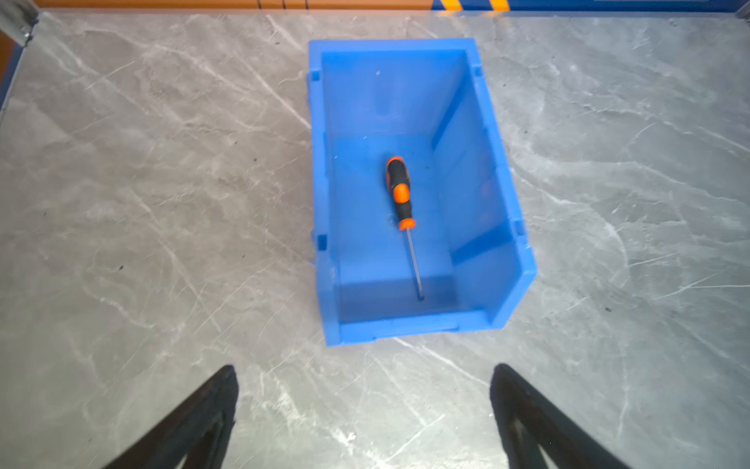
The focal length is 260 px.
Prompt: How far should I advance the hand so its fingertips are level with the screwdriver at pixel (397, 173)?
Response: 23.0 centimeters

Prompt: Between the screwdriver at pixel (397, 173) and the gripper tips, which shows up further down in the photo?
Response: the gripper tips

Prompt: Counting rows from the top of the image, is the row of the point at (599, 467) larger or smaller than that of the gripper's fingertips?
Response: larger

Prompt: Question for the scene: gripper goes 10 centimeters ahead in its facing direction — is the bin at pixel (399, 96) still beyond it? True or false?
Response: true

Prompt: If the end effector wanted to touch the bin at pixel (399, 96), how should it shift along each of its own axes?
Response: 3.6 centimeters right, then 8.2 centimeters up, then 25.4 centimeters forward

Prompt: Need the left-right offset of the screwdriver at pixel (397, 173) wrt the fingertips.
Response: 3.4 centimeters right

